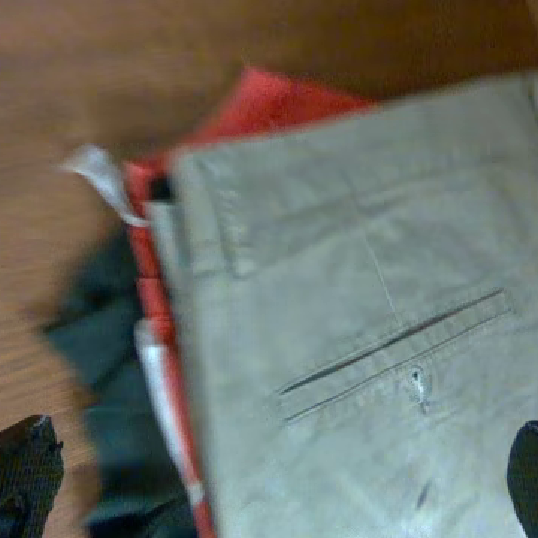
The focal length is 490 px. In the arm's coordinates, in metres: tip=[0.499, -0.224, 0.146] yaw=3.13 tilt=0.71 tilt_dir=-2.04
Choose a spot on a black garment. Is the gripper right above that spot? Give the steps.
Black garment: pixel (141, 510)
Spot straight below the gripper: (188, 404)
Gap right in the image ≈ -0.012 m
Gap up in the image ≈ -0.047 m
Image right, in the arm's axes = (cos(yaw), sin(yaw)) = (cos(3.13), sin(3.13)) = (-1.000, 0.012)
Image up, in the arm's axes = (-sin(yaw), cos(yaw)) = (-0.012, -1.000)
Move = gap right × image right + gap up × image up = -0.012 × (-1.000, 0.012) + (-0.047) × (-0.012, -1.000) = (0.013, 0.047) m
New position = tip + move = (0.499, -0.224) + (0.013, 0.047) = (0.512, -0.177) m
Distance to move = √(0.013² + 0.047²) = 0.049 m
Lined up (within 0.02 m)? 0.049 ≥ 0.02, so no
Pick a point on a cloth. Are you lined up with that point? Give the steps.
Cloth: pixel (405, 308)
Spot straight below the gripper: (188, 404)
Gap right in the image ≈ 0.102 m
Gap up in the image ≈ 0.043 m
Image right, in the arm's axes = (cos(yaw), sin(yaw)) = (cos(3.13), sin(3.13)) = (-1.000, 0.012)
Image up, in the arm's axes = (-sin(yaw), cos(yaw)) = (-0.012, -1.000)
Move = gap right × image right + gap up × image up = 0.102 × (-1.000, 0.012) + 0.043 × (-0.012, -1.000) = (-0.103, -0.042) m
New position = tip + move = (0.499, -0.224) + (-0.103, -0.042) = (0.396, -0.266) m
Distance to move = √((-0.103)² + (-0.042)²) = 0.111 m
Lined up (within 0.02 m)? 0.111 ≥ 0.02, so no
